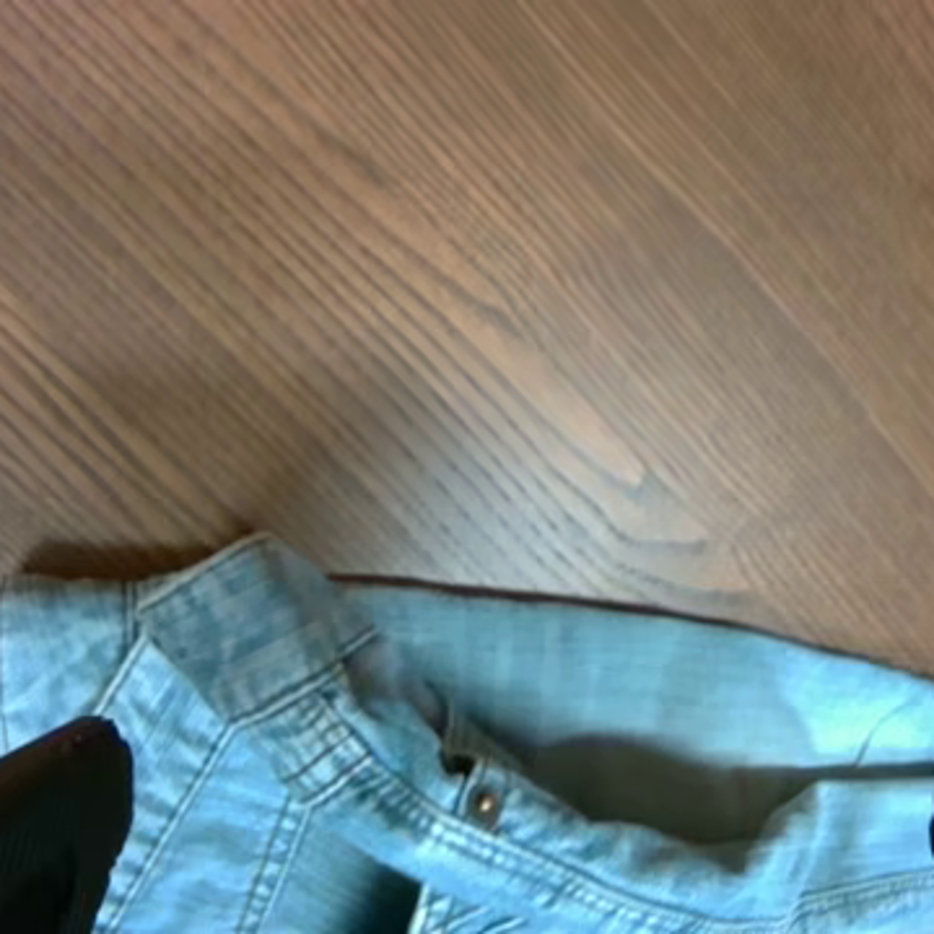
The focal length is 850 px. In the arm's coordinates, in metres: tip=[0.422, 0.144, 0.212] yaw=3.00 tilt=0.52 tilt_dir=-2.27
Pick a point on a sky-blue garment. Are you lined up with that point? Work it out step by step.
Sky-blue garment: pixel (460, 821)
Going straight down, the gripper lands at: (359, 550)
Gap right in the image ~ 0.029 m
Gap up in the image ~ -0.086 m
Image right, in the arm's axes = (cos(yaw), sin(yaw)) = (cos(3.00), sin(3.00)) = (-0.990, 0.141)
Image up, in the arm's axes = (-sin(yaw), cos(yaw)) = (-0.141, -0.990)
Move = gap right * image right + gap up * image up = 0.029 * (-0.990, 0.141) + (-0.086) * (-0.141, -0.990) = (-0.017, 0.089) m
New position = tip + move = (0.422, 0.144) + (-0.017, 0.089) = (0.405, 0.233) m
Length of the move = sqrt((-0.017)**2 + 0.089**2) = 0.091 m
Lined up (within 0.02 m)? 0.091 >= 0.02, so no
